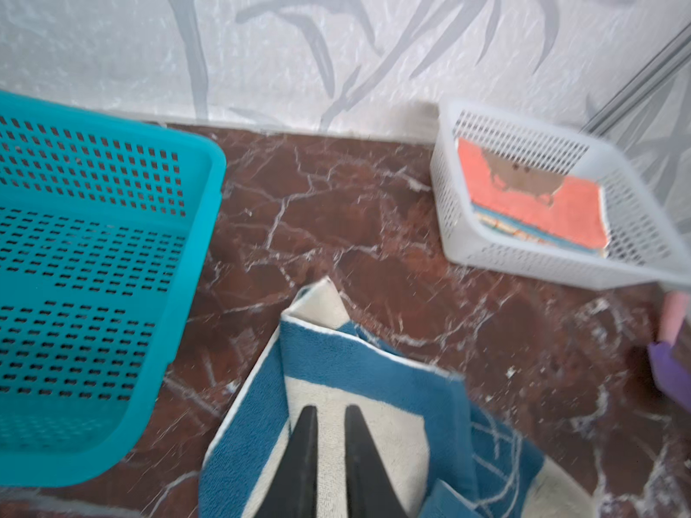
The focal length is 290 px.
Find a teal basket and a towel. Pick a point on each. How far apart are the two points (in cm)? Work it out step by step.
Teal basket: pixel (69, 202), depth ≈ 32.4 cm
Towel: pixel (464, 466), depth ≈ 28.5 cm
Offset across the image ≈ 49.0 cm
Depth offset = 32.4 - 28.5 = 3.9 cm
Distance = sqrt(offset across the image^2 + depth offset^2) = sqrt(49.0^2 + 3.9^2) = 49.2 cm
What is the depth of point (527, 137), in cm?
49.2
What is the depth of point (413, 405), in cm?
30.5
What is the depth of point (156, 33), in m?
0.377
